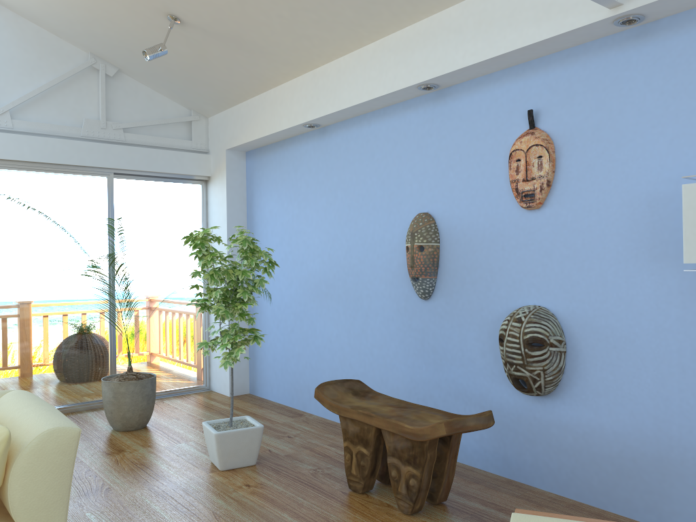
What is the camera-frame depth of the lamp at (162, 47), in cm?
413.3
